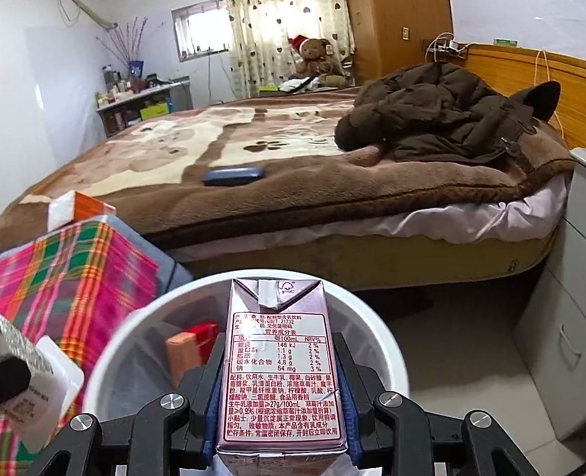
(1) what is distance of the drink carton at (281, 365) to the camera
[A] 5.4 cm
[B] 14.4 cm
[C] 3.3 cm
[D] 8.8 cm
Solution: D
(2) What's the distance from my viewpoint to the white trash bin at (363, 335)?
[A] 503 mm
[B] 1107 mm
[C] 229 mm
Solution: C
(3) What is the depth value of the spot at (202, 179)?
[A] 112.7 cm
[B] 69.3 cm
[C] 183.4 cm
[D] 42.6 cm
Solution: B
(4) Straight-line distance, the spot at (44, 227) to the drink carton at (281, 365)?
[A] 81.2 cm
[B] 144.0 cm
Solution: A
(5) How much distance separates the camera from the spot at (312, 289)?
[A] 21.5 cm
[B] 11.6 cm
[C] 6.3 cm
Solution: B
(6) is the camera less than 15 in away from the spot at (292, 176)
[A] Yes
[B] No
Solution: B
